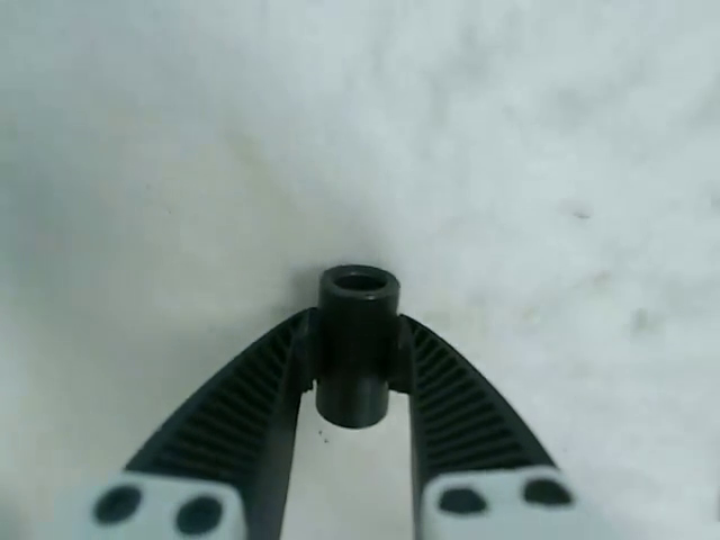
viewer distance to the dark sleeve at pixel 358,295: 12.1 centimeters.
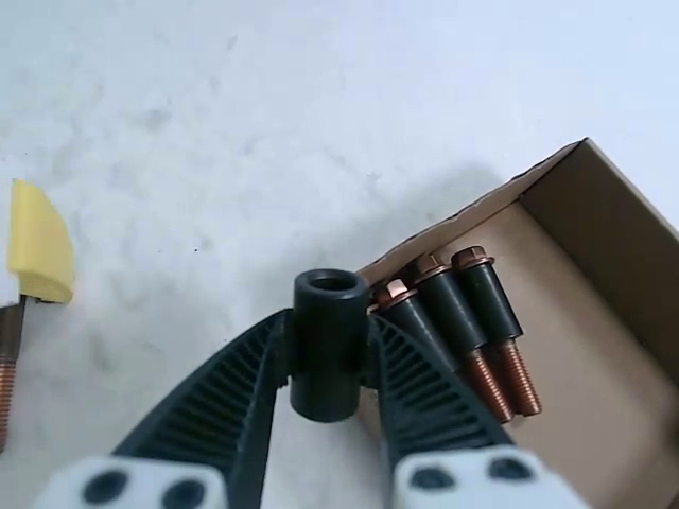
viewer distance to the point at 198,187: 21.8 centimeters.
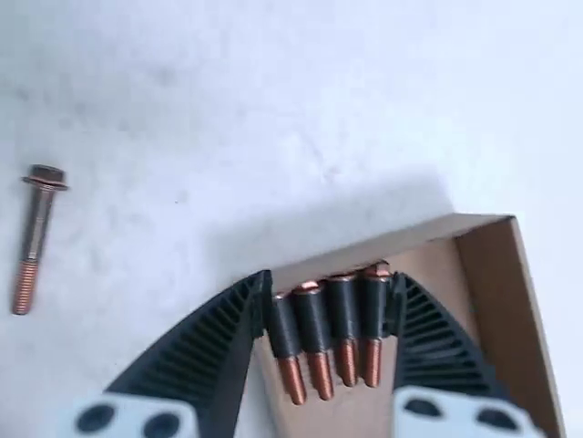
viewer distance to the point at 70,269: 21.6 centimeters.
